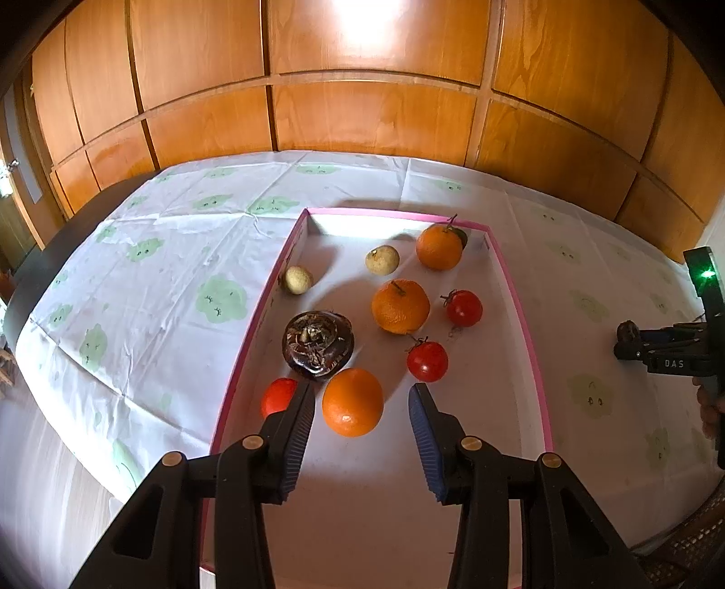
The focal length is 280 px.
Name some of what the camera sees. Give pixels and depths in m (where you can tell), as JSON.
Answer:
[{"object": "dark water chestnut", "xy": [318, 345]}, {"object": "pink-rimmed tray", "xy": [495, 347], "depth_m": 0.198}, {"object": "desk", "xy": [190, 254], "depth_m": 0.268}]

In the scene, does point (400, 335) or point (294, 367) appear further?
point (400, 335)

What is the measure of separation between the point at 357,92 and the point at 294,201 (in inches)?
10.20

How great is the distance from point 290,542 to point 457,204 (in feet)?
1.297

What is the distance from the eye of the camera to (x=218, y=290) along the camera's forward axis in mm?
234

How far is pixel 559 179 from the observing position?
0.395 m

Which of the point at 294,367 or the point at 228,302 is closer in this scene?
the point at 294,367

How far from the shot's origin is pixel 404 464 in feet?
0.484

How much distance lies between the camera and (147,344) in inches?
7.64

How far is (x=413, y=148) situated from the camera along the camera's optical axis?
438mm

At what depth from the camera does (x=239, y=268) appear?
251mm

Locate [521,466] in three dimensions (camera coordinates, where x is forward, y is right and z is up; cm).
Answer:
(6.6, 4.9, -4.6)

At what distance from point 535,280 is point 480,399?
0.546ft

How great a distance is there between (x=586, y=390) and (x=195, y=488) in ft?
0.902

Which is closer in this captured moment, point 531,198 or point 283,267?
point 283,267

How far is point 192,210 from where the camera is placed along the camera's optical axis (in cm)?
32.9

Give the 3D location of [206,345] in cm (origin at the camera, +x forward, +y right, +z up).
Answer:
(19.7, -12.3, -2.3)

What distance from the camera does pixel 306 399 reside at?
0.103 meters
